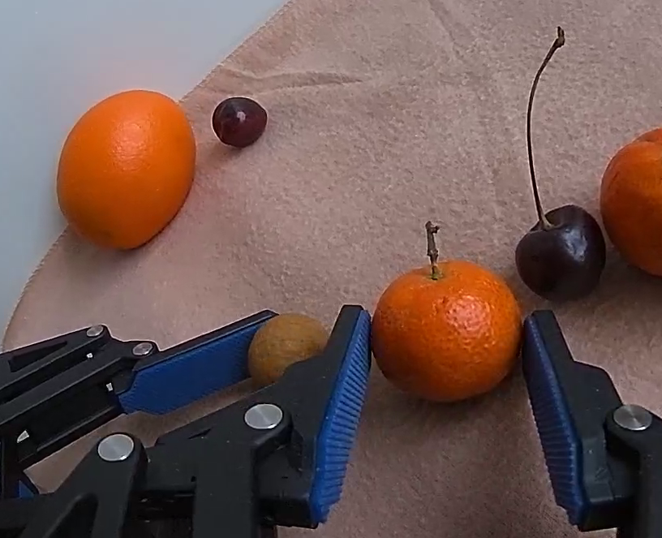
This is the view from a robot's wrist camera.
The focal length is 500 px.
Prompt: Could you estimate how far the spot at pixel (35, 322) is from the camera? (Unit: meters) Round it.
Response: 0.25

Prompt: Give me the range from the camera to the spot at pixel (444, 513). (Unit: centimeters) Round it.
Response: 11

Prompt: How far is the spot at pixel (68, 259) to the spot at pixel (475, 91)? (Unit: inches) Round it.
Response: 9

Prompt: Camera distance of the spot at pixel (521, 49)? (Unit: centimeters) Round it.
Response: 17

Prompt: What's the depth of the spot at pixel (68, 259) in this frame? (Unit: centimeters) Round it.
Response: 25

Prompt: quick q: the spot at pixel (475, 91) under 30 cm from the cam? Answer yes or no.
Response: yes

